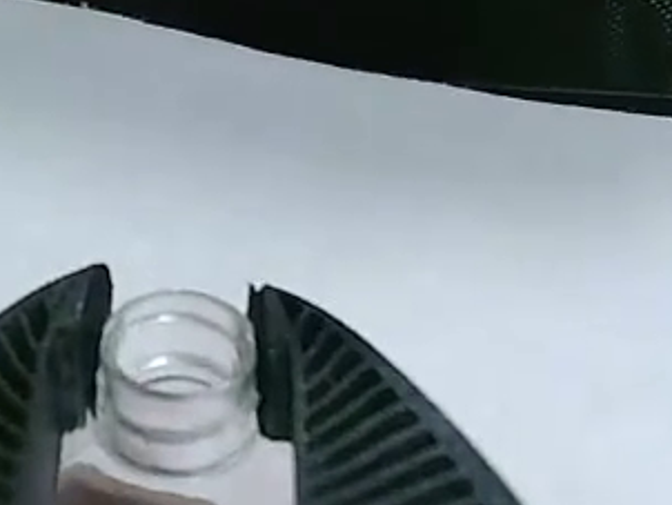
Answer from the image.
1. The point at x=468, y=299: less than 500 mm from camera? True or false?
true
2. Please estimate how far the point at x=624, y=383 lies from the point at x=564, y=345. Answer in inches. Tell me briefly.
A string stretched from the point at x=624, y=383 to the point at x=564, y=345 would measure 0.6 in.
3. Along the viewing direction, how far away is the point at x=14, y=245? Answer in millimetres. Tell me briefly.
The distance between the lens and the point at x=14, y=245 is 272 mm.
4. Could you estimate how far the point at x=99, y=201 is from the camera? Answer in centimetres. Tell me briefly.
The point at x=99, y=201 appears at a camera distance of 28.7 cm.
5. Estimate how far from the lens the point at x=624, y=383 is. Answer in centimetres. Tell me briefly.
The range from the camera to the point at x=624, y=383 is 25.7 cm.
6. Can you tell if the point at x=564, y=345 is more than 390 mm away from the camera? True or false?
false
